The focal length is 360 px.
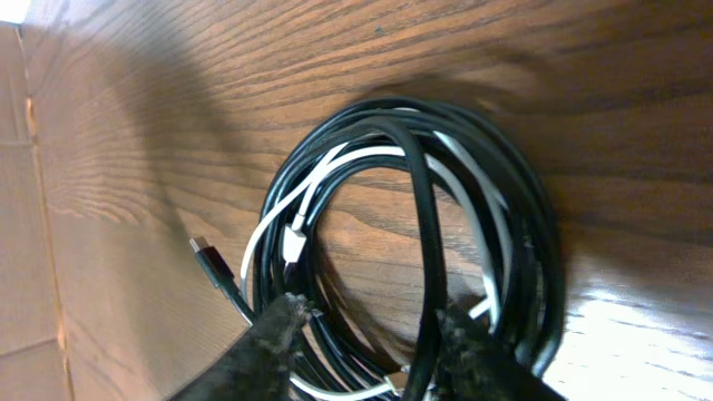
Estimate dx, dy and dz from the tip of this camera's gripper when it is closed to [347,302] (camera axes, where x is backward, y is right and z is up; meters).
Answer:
(-0.077, -0.003, -0.015)

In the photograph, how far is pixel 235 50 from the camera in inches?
8.33

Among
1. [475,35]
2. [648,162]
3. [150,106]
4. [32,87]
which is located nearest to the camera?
[648,162]

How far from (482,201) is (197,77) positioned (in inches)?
8.36

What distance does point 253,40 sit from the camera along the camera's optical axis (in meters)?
0.199

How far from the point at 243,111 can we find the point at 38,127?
0.678 metres

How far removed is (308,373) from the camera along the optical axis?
0.535ft

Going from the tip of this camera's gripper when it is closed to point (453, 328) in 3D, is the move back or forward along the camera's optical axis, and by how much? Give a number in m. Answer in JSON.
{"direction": "back", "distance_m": 0.021}

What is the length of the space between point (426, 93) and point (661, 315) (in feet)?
0.317

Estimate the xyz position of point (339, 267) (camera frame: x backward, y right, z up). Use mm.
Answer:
(-173, -7, -33)

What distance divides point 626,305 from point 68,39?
24.01 inches

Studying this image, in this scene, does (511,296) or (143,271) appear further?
(143,271)

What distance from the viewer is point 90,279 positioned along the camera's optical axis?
0.510 metres

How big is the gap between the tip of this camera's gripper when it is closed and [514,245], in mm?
54

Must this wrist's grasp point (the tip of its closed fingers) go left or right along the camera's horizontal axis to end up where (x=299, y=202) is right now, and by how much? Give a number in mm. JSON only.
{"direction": "left", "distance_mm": 24}

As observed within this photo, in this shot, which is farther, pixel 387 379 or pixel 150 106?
pixel 150 106

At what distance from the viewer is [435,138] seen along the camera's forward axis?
0.391 feet

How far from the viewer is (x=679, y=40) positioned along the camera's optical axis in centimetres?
8.7

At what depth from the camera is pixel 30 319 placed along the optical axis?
2.273ft

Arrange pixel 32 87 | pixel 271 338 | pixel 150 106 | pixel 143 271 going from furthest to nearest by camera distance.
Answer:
pixel 32 87 > pixel 143 271 > pixel 150 106 > pixel 271 338

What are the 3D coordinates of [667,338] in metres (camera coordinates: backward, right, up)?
(-0.094, 0.083, -0.037)

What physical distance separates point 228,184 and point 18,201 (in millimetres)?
711

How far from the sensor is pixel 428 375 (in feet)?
0.285

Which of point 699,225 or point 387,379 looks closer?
point 699,225

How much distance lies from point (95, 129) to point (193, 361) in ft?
0.980

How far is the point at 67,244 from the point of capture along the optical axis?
597 millimetres

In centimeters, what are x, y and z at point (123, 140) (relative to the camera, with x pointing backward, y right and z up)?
(-35.9, -23.0, 5.8)
